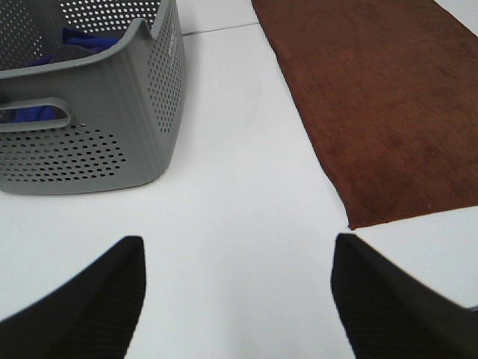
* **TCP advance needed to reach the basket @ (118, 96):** 25.5 centimetres
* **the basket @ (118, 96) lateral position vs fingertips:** 11.1 centimetres to the left
